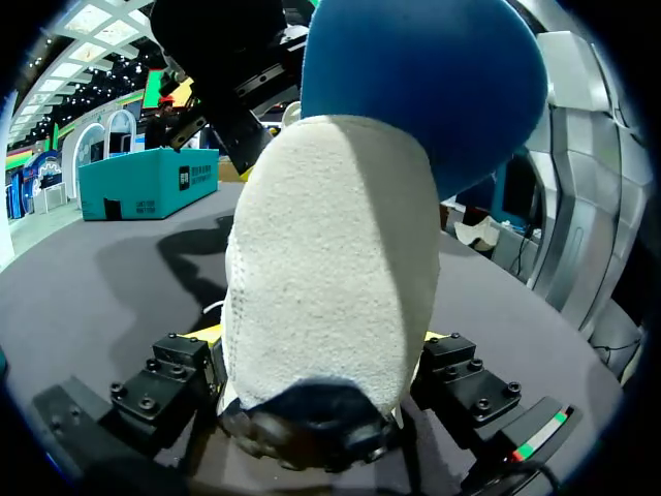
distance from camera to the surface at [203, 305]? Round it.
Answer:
The surface at [203, 305] sits about 6in away.
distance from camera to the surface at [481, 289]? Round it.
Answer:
The surface at [481, 289] sits about 9in away.
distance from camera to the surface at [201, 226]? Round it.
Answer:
The surface at [201, 226] sits about 13in away.
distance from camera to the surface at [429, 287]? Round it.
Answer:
The surface at [429, 287] sits about 2in away.
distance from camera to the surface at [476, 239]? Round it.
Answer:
The surface at [476, 239] sits about 68in away.
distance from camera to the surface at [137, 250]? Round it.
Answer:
The surface at [137, 250] sits about 9in away.
